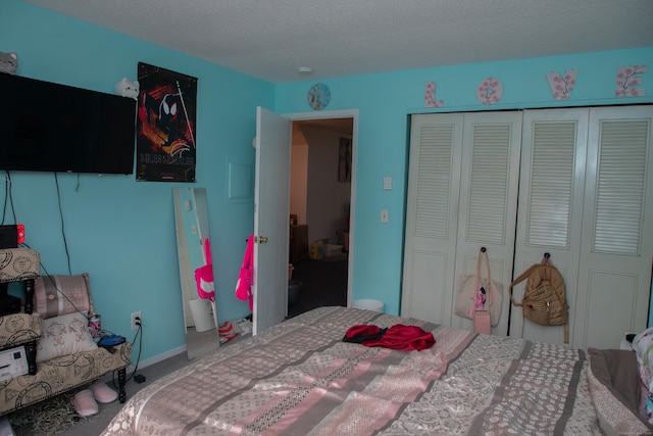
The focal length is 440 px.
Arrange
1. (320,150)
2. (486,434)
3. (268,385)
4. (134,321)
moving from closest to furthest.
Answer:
(486,434)
(268,385)
(134,321)
(320,150)

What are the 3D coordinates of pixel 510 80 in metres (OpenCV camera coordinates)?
(1.39, -1.04, 3.32)

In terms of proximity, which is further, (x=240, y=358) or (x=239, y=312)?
(x=239, y=312)

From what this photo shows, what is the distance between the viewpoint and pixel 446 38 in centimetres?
287

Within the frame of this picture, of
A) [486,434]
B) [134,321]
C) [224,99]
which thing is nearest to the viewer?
[486,434]

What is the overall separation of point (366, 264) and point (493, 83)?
1.81 m

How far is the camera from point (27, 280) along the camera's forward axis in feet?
7.33

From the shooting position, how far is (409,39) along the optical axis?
9.55ft

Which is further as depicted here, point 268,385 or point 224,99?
point 224,99

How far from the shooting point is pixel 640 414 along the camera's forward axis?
4.76 ft

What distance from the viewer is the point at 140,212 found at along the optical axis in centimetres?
317

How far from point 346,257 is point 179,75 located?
5.01m

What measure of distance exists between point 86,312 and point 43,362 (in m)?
0.39

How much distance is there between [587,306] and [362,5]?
255 centimetres

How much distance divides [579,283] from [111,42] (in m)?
3.62

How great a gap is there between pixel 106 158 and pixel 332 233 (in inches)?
229

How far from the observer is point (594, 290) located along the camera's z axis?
3.13m

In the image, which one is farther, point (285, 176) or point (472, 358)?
point (285, 176)

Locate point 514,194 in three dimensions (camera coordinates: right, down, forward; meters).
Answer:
(1.43, -0.18, 3.36)

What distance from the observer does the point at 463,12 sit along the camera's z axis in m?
2.45

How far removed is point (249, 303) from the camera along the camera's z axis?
422 centimetres

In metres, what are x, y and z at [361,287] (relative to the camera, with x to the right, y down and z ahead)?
(0.32, 0.63, 4.00)

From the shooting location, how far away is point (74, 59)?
2711 millimetres
